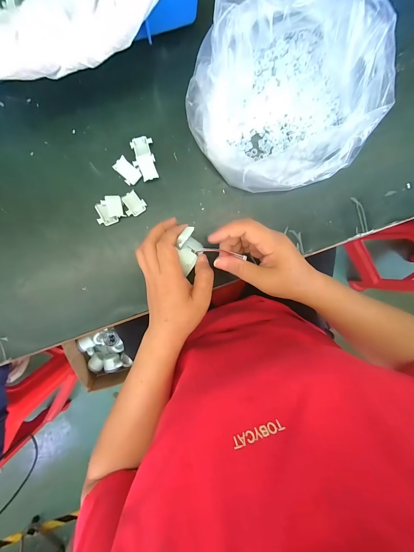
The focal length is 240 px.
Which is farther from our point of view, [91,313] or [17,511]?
[17,511]

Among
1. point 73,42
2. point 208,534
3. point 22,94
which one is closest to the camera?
point 208,534

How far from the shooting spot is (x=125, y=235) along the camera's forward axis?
13.60 inches

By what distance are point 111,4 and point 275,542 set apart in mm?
453

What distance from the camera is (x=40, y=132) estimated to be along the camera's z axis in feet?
1.052

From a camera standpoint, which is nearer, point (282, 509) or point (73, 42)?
point (282, 509)

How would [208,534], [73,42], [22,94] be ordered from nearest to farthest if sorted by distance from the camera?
[208,534] < [73,42] < [22,94]

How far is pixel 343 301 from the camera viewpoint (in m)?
0.299

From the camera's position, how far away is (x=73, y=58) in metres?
0.246

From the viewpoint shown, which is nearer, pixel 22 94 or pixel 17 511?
pixel 22 94

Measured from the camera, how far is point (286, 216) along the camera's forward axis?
14.23 inches

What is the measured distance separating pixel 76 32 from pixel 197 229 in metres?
0.237

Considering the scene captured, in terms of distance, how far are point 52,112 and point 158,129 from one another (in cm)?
13.9

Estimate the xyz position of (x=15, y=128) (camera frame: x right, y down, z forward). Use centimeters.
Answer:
(-25.5, -19.6, 31.8)

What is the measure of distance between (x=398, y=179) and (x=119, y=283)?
1.486ft

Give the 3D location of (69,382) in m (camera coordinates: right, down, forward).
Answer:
(-0.571, 0.442, 0.991)

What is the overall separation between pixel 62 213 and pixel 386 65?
0.450 m

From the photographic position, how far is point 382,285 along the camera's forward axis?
1027 mm

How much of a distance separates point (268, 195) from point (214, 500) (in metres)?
0.349

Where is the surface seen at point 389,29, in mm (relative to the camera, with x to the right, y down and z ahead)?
(198, -267, 259)

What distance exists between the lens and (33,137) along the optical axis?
321mm

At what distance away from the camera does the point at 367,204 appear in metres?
0.371

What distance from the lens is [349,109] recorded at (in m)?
0.319
